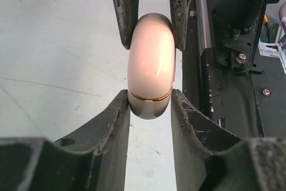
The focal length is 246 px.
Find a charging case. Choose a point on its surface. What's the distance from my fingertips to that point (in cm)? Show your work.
Where the fingertips would meet: at (152, 93), depth ≈ 14.9 cm
Charging case: at (150, 67), depth ≈ 10.9 cm
Ahead = object depth − fingertip depth = 10.9 − 14.9 = -4.0 cm
Right of the fingertips ≈ 0.0 cm
Down from the fingertips ≈ -1.7 cm
Distance = √(ahead² + right² + down²) = √((-4.0)² + 0.0² + (-1.7)²) = 4.3 cm
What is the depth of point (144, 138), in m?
0.252
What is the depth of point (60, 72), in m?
0.278
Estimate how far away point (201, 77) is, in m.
0.331
